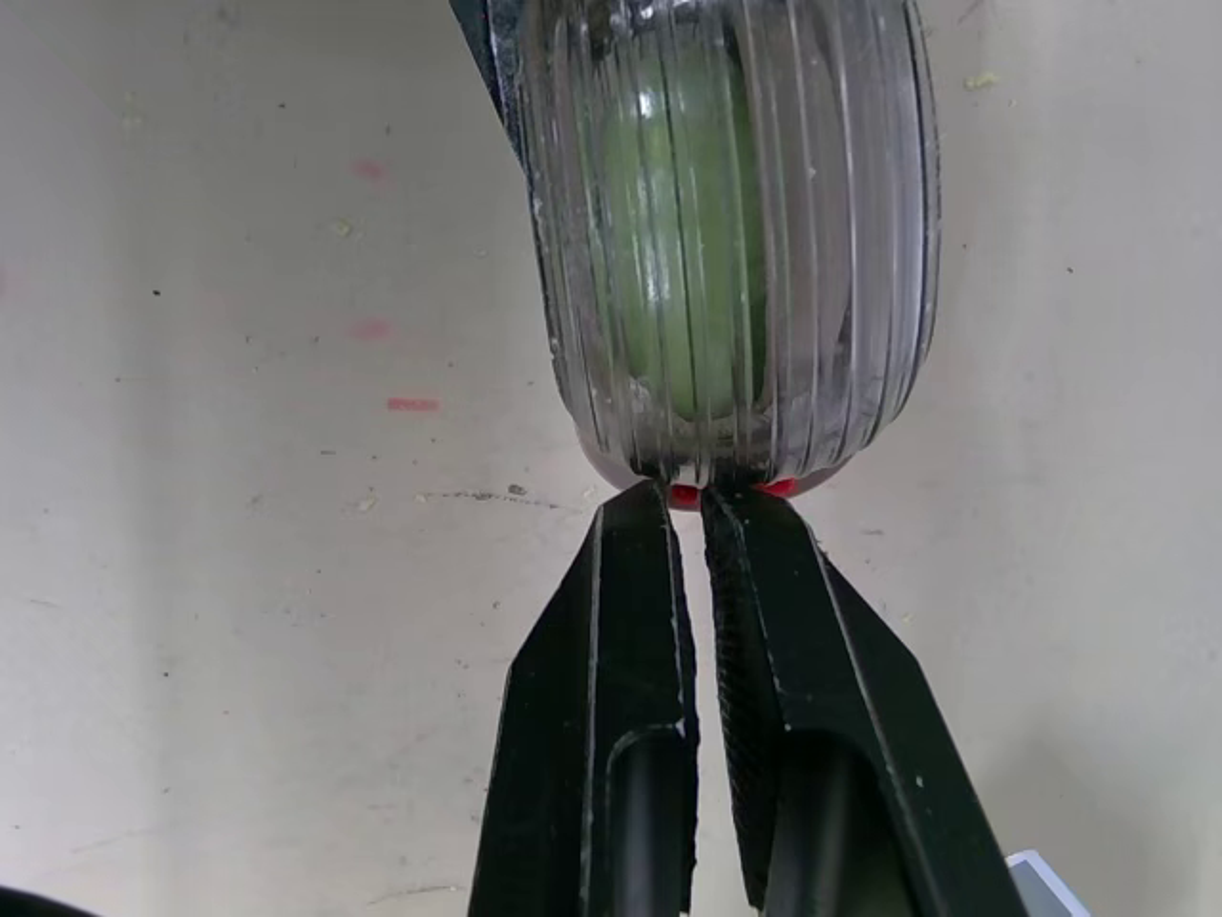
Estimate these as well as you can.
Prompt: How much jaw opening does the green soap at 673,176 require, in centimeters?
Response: 1.7

